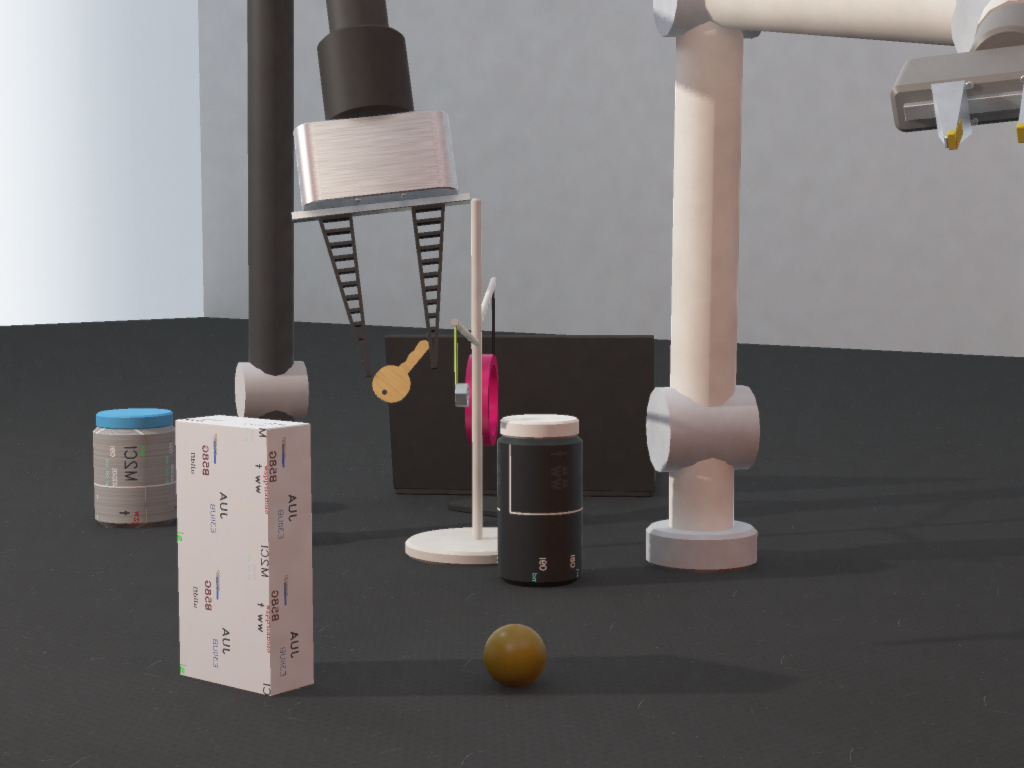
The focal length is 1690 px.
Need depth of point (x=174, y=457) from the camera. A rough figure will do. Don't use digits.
one hundred eighty-two centimetres
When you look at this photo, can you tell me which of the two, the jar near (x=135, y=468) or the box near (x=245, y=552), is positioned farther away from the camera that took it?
the jar
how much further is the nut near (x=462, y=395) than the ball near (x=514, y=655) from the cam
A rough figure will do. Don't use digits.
thirty-four centimetres
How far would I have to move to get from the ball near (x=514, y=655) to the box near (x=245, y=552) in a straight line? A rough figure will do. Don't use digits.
nineteen centimetres
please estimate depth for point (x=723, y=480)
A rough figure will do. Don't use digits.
one hundred fifty-six centimetres
